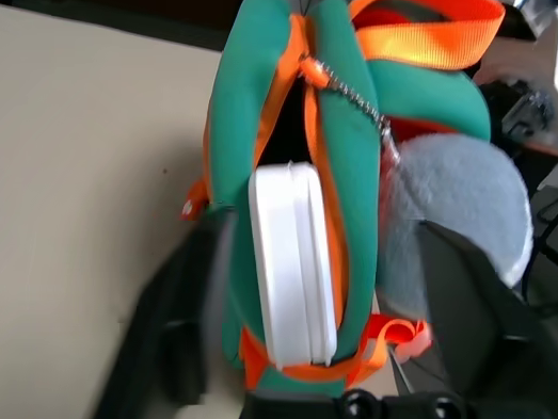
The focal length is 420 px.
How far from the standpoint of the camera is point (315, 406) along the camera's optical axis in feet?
0.201

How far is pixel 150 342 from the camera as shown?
0.252 ft

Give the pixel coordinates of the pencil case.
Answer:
[290, 263]

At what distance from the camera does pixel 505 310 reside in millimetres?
83

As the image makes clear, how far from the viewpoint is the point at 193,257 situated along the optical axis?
9.9 centimetres

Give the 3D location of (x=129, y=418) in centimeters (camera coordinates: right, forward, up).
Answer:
(-2.3, 6.5, -3.2)

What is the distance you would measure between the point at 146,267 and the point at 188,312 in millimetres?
312

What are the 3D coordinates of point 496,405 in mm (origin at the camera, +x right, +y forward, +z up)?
(32, 62, -29)

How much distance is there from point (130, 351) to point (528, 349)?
0.073 metres

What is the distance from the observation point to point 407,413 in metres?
0.061

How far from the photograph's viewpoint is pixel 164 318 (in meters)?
0.082

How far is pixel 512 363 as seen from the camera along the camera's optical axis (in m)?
0.080

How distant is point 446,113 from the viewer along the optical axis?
188 millimetres
